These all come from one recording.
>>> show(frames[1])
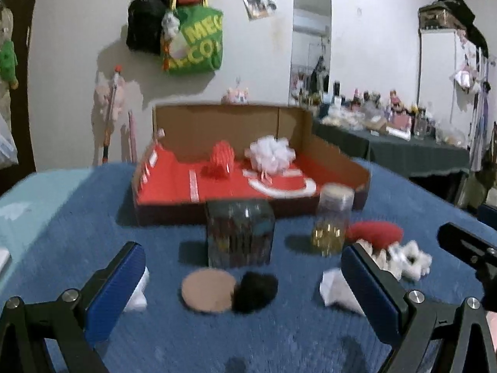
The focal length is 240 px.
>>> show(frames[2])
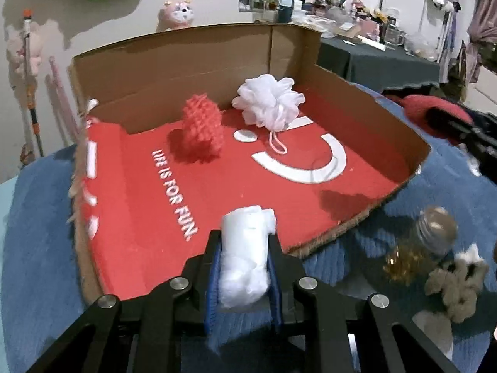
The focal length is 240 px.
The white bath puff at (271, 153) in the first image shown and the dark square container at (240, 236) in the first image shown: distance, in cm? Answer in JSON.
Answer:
{"result_cm": 29.1}
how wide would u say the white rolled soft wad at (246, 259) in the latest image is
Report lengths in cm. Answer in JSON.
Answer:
{"result_cm": 2.0}
